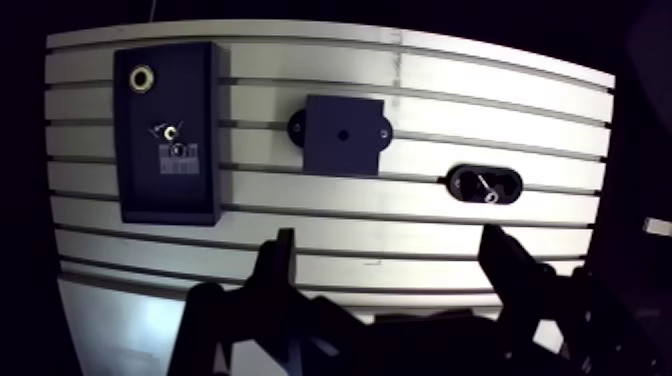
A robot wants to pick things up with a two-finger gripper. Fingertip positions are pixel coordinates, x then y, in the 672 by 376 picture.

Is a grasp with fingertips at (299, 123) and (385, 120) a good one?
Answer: Yes

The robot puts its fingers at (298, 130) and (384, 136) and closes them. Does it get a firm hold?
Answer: Yes

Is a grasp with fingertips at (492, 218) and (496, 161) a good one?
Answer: Yes

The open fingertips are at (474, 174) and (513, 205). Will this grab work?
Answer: No

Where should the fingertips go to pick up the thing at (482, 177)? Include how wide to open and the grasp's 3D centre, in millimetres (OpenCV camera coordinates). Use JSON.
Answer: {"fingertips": [[482, 218], [494, 158]], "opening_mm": 74, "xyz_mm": [200, -3, 429]}

